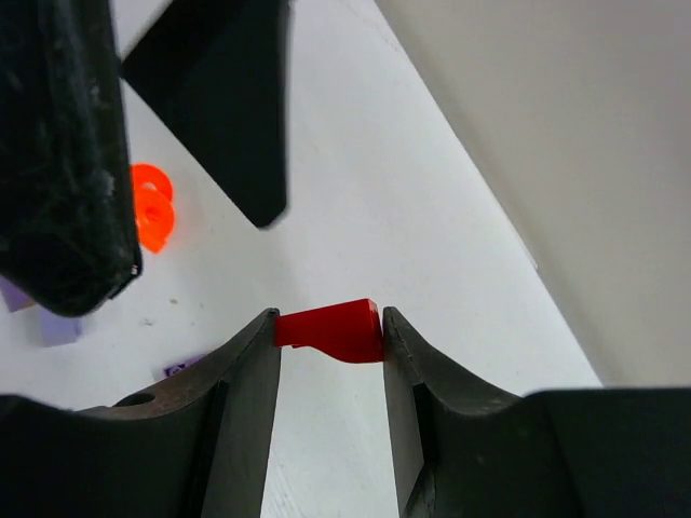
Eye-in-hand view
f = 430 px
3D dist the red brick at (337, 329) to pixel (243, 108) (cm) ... 8.4
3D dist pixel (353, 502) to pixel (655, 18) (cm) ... 60.2
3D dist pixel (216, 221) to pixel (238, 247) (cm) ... 3.2
